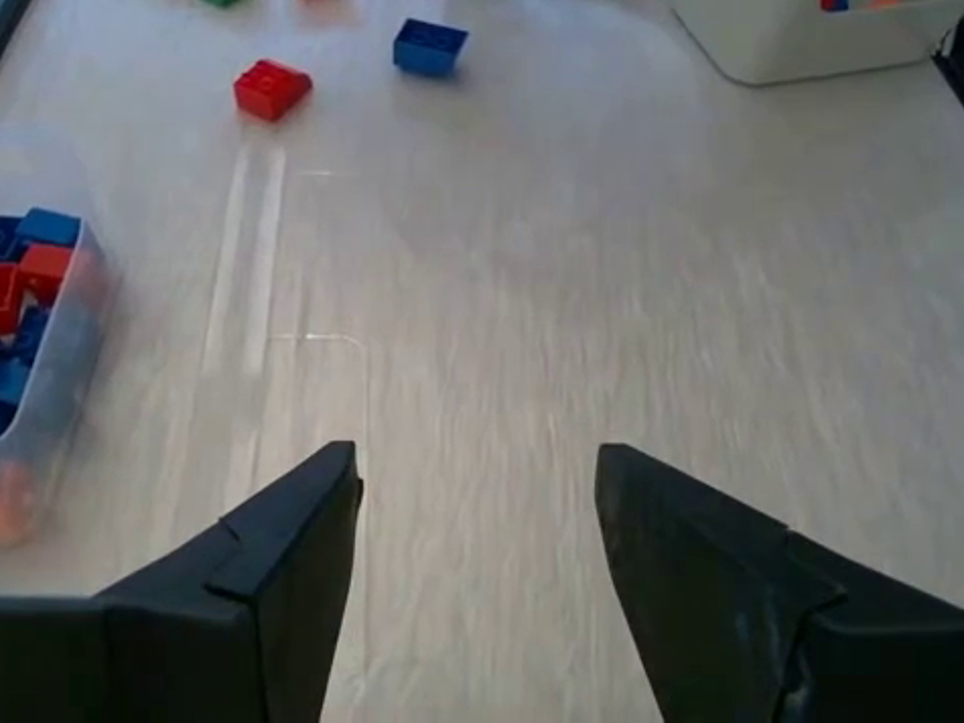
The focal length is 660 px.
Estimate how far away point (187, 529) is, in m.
0.31
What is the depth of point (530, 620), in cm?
29.0
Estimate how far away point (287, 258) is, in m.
0.39
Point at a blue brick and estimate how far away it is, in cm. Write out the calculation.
Location: (427, 43)
Edge pixels: (394, 42), (458, 56)
Size in pixels = √((458 - 394)² + (56 - 42)²) = 66 px
True size ≈ 4.6 cm
Depth = focal length · true size / size in pixels = 660 · 4.6 / 66 = 46.0 cm
